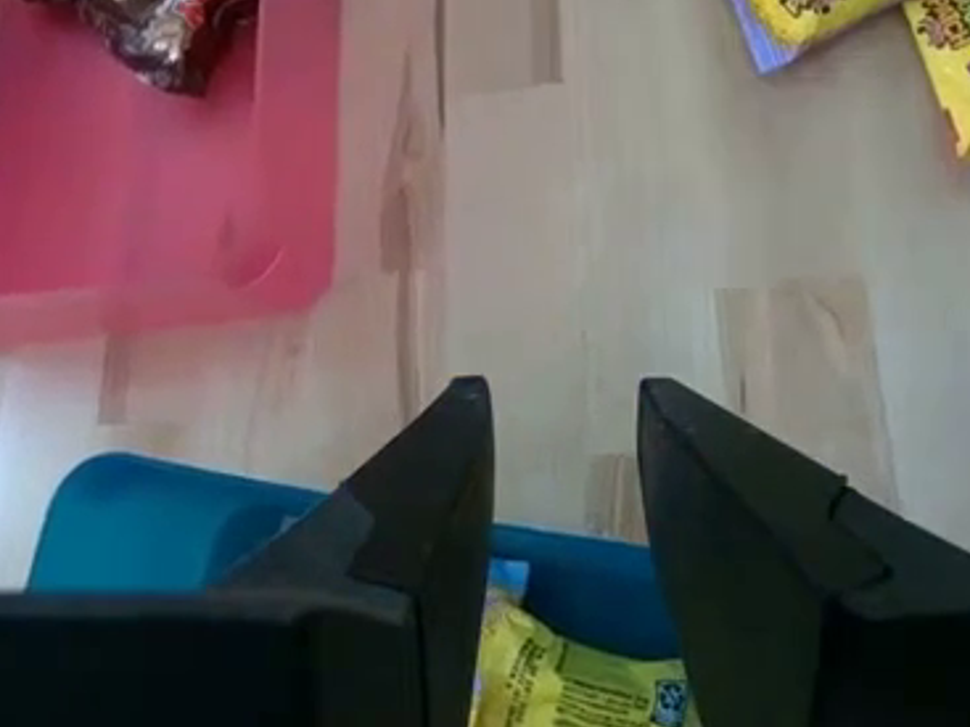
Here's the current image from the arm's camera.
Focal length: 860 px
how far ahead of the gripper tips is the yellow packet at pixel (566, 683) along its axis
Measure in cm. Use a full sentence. Along the tool axis, the yellow packet at pixel (566, 683) sits beyond the tool tip by 7.2 cm.
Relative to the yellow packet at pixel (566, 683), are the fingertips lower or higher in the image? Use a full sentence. In the image, the fingertips appear higher than the yellow packet at pixel (566, 683).
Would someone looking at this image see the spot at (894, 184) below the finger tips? No.
